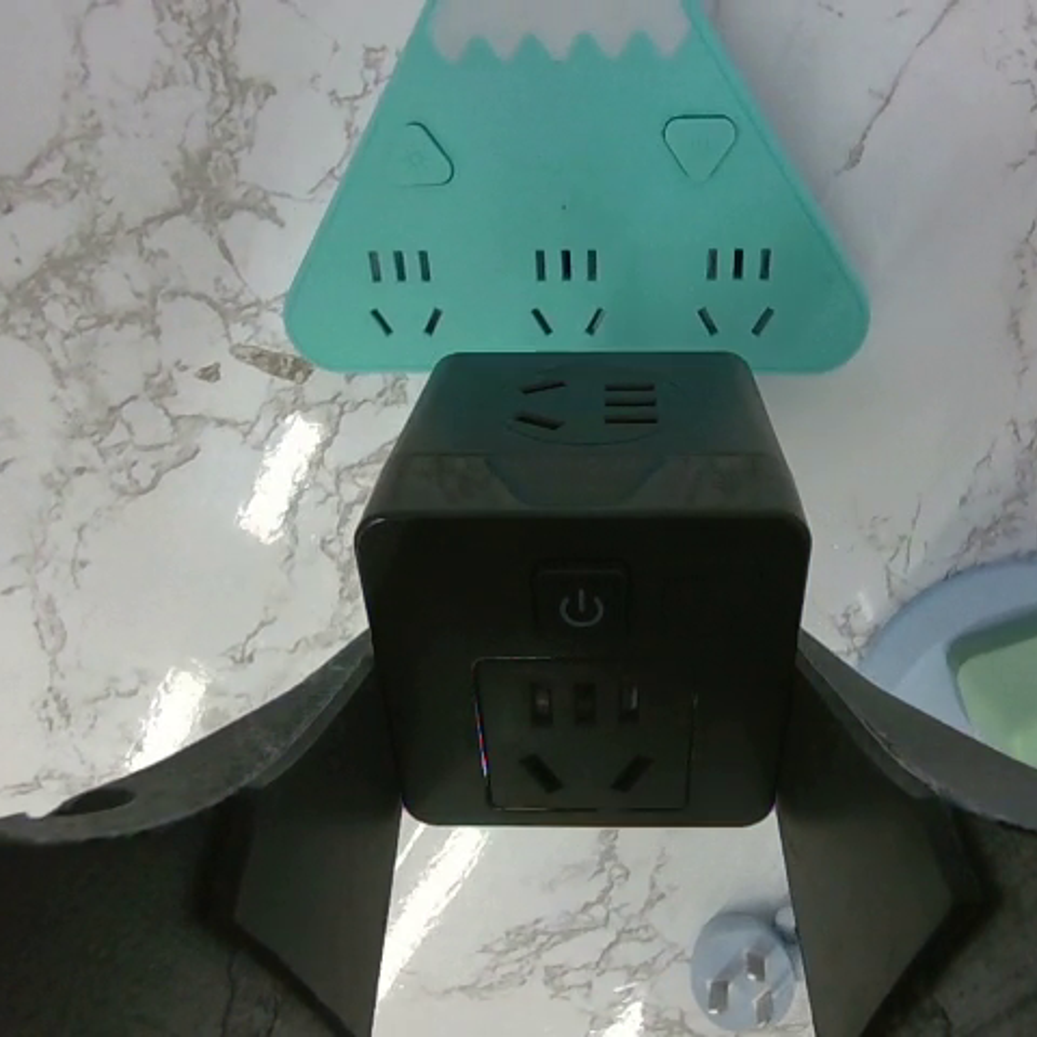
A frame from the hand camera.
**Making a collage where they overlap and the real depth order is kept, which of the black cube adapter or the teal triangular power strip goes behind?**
The teal triangular power strip

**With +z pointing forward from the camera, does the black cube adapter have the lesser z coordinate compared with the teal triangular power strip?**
Yes

